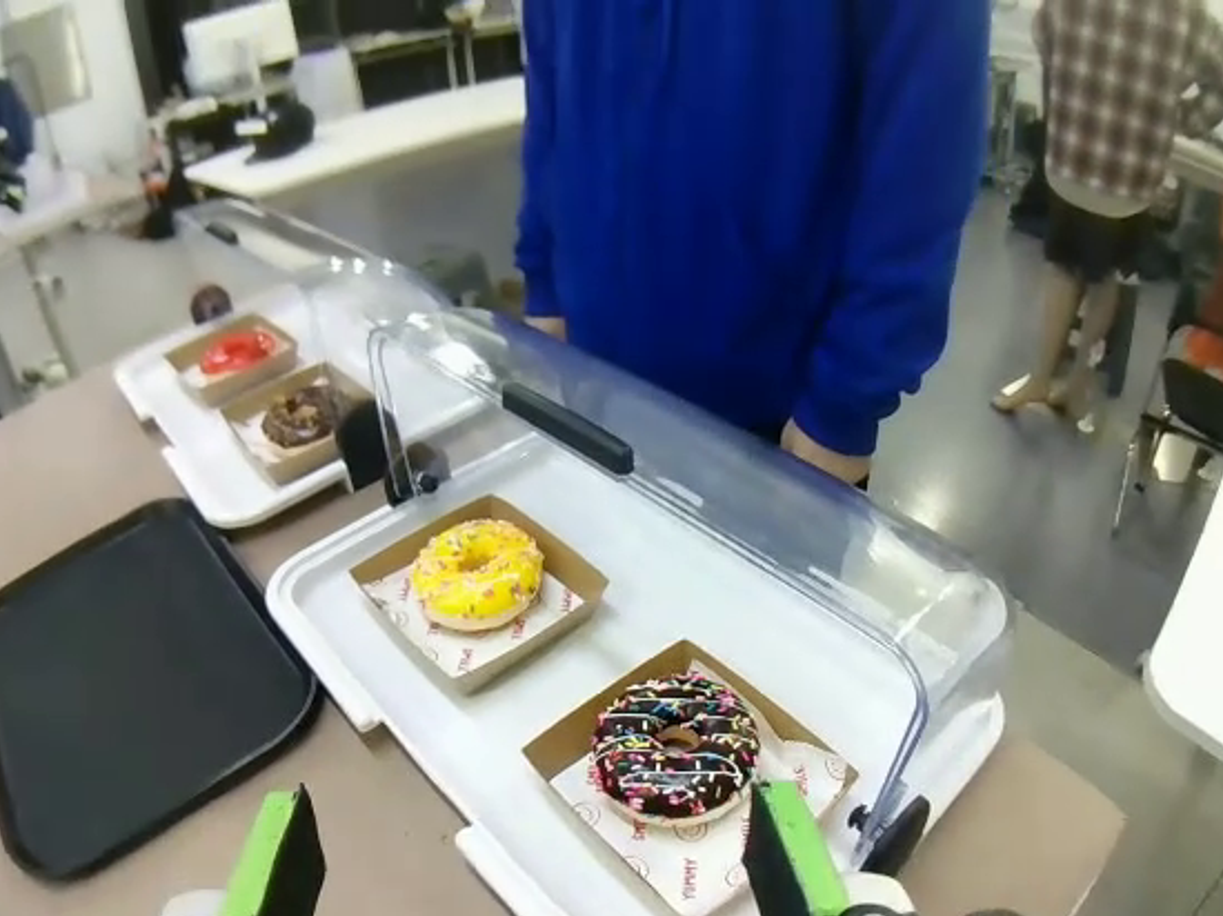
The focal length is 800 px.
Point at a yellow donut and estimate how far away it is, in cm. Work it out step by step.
Location: (476, 576)
Endpoints: (412, 575), (541, 575)
Span in the image = 541 - 412 = 129 px
True span ≈ 9.1 cm
Distance from the camera = focal length · true span / span in the image = 800 · 9.1 / 129 = 56.4 cm
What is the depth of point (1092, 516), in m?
1.839
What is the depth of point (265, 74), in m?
3.412
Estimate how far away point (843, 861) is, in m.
0.376
